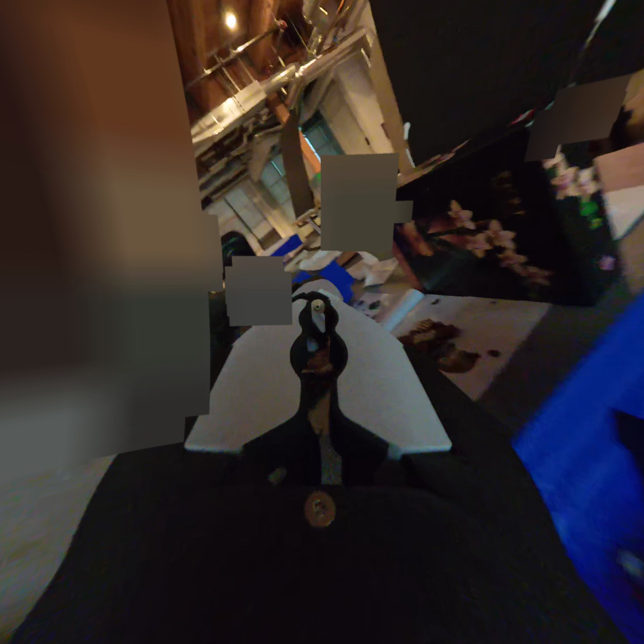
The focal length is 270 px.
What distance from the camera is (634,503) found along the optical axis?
15.0cm

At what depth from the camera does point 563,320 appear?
282mm

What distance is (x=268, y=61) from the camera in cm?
465.9

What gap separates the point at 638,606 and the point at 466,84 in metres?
0.483

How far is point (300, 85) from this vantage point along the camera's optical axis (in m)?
4.634

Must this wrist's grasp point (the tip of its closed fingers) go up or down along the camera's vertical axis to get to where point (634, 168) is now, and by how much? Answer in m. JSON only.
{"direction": "up", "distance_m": 0.215}

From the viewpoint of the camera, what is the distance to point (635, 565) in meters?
0.135

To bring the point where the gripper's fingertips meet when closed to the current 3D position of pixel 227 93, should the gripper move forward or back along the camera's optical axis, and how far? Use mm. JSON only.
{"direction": "forward", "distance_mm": 4528}

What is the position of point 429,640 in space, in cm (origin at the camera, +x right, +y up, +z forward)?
(1.5, -4.3, 3.6)

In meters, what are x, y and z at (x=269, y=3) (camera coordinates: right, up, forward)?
(-0.683, 4.168, 3.539)

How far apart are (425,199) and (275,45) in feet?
19.733

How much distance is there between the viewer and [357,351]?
0.092 meters

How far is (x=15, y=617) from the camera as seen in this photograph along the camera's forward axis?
176 mm

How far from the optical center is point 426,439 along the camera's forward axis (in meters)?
0.065

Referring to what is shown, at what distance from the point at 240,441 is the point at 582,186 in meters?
0.342

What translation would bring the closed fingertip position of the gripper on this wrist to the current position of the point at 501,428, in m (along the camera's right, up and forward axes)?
(0.161, -0.105, 0.097)

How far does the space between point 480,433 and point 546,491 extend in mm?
104

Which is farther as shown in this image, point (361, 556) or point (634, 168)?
point (634, 168)

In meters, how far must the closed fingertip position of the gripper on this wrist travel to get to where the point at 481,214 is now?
0.253

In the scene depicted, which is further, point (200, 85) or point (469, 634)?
point (200, 85)

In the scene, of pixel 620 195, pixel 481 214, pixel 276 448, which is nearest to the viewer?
pixel 276 448

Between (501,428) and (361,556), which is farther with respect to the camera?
(501,428)

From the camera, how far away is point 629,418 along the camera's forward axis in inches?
4.96

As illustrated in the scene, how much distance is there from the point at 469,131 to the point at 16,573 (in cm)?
61.4

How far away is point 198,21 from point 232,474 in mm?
4627

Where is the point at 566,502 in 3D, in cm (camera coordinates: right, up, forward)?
(12.0, -8.8, 13.2)

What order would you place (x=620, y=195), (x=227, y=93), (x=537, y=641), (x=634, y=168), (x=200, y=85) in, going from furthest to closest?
1. (x=227, y=93)
2. (x=200, y=85)
3. (x=634, y=168)
4. (x=620, y=195)
5. (x=537, y=641)
